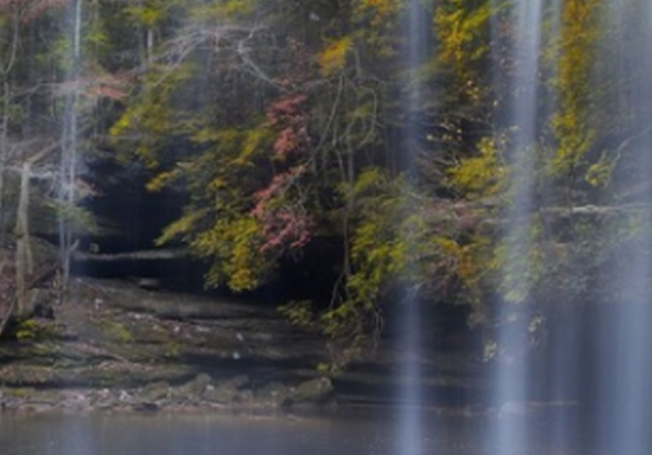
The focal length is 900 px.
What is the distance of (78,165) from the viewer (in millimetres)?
19516

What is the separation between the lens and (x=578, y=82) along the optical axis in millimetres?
13981

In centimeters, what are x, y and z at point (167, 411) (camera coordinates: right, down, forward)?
(-301, 346, 1708)

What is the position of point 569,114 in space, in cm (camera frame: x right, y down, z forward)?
(378, -178, 1425)

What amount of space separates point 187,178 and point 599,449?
946 centimetres

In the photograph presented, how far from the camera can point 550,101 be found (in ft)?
48.1

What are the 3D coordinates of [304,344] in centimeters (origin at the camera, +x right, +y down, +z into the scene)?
(-47, 245, 1911)

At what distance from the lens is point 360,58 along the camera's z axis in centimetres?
1647

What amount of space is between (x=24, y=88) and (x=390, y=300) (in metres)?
9.26

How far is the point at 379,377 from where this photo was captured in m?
18.1

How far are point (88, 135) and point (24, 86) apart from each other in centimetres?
194

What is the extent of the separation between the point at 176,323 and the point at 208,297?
0.97 meters

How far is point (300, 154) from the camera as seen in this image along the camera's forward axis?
56.9 feet

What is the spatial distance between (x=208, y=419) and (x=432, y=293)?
459 centimetres

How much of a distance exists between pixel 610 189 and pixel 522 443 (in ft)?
14.3

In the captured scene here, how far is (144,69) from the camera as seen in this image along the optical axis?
18929 mm

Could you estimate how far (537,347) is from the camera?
16145mm

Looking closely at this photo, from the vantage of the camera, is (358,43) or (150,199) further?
(150,199)

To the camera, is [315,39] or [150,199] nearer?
[315,39]

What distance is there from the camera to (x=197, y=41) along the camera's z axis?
17707 millimetres
